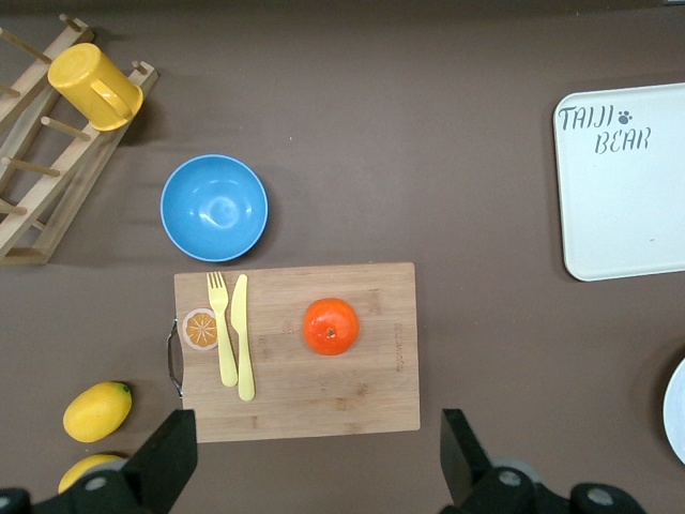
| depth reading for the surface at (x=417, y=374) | 58.0 cm |
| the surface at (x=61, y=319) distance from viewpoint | 57.7 cm |
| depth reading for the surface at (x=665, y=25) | 58.6 cm |
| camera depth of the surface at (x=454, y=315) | 59.4 cm |
